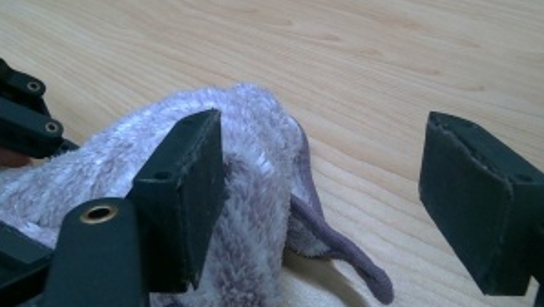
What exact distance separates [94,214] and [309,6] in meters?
0.342

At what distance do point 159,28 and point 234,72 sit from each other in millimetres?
103

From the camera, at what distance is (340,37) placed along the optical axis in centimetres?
32.3

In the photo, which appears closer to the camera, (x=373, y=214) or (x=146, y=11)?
(x=373, y=214)

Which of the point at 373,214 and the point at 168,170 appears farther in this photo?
the point at 373,214

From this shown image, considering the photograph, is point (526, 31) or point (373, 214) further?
point (526, 31)

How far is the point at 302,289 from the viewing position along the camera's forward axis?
0.169m

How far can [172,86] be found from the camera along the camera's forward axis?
28.0 centimetres

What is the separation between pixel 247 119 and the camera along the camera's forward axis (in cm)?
15.5

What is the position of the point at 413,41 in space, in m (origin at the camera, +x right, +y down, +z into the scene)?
(0.116, -0.092, 0.315)

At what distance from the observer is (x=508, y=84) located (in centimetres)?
26.7

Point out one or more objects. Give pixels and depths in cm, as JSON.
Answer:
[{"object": "cuff", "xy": [342, 249], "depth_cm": 16.7}, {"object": "sock", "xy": [254, 187], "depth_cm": 12.1}]

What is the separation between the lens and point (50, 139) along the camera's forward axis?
0.174 m

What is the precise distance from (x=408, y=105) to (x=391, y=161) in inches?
2.20

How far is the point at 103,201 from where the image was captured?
0.070m

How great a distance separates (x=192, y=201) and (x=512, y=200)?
5.8 cm

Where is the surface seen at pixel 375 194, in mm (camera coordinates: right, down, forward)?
(53, 21, 203)

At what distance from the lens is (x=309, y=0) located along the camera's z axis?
0.378 meters
